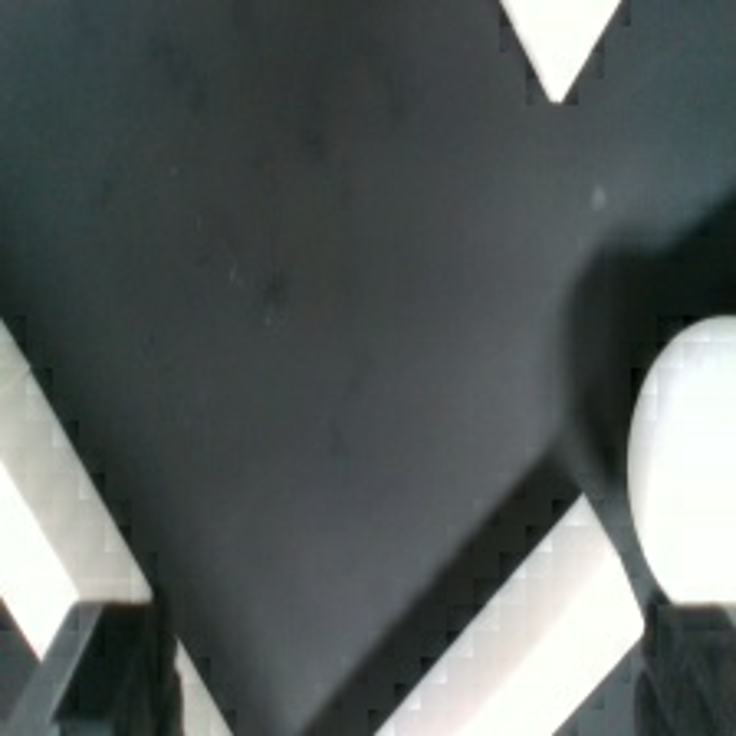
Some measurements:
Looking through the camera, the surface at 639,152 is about 18.7 centimetres away.
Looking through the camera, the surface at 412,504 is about 20.7 centimetres away.
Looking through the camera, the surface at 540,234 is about 19.1 centimetres away.
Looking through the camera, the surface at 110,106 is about 17.8 centimetres away.
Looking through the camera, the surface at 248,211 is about 18.5 centimetres away.
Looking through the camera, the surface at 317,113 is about 18.1 centimetres away.
